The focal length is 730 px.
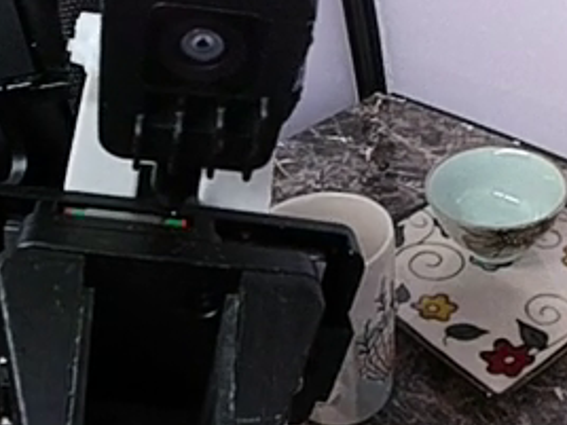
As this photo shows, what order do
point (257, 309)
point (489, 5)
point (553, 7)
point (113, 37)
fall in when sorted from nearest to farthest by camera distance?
point (113, 37) < point (257, 309) < point (553, 7) < point (489, 5)

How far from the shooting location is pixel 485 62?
791 millimetres

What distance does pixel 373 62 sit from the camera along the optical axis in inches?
37.04

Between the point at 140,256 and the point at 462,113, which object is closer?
the point at 140,256

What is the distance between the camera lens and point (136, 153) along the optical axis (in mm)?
134

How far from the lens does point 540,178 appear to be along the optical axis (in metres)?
0.58

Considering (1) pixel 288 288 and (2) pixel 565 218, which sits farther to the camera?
(2) pixel 565 218

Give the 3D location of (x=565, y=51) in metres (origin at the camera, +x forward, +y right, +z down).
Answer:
(0.691, 0.290, -0.161)

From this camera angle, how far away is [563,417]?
0.46 meters

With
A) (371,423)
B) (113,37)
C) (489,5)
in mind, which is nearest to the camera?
(113,37)

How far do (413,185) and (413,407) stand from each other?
0.29 metres

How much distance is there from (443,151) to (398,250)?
0.19 m

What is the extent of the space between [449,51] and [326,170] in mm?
216

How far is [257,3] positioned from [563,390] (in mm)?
449

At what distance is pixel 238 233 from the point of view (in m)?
0.18

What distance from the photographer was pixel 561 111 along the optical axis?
0.73 meters

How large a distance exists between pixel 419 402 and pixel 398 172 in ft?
1.02

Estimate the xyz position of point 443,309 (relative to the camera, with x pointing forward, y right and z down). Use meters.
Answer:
(0.555, 0.125, 0.074)

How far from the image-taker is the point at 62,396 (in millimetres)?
129

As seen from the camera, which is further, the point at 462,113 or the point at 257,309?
the point at 462,113

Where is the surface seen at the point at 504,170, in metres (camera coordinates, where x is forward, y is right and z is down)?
(0.609, 0.191, -0.037)

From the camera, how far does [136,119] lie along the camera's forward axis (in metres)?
0.13

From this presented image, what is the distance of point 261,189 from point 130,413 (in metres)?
0.07
